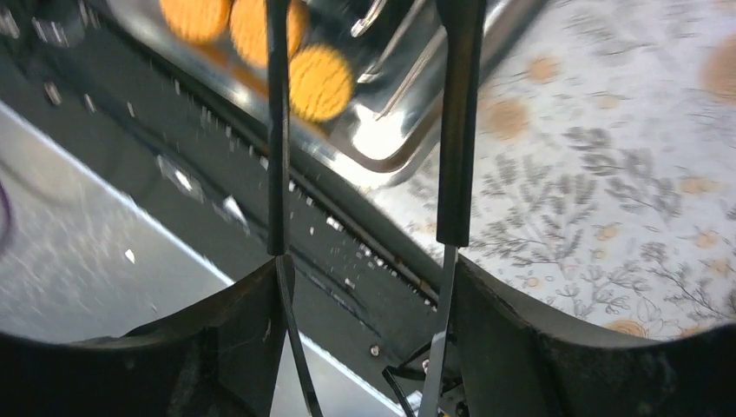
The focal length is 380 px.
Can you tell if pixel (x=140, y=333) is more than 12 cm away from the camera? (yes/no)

no

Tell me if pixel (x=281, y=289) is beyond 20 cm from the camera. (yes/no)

no

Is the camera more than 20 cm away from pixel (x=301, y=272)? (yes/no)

yes

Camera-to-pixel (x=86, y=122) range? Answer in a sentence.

It's about 30.8 cm away.

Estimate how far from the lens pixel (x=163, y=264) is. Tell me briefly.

Approximately 36.1 cm.

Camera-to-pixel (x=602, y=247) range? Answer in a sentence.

Its depth is about 28.9 cm.

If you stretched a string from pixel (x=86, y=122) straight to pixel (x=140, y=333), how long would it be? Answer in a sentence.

They're about 31.9 cm apart.

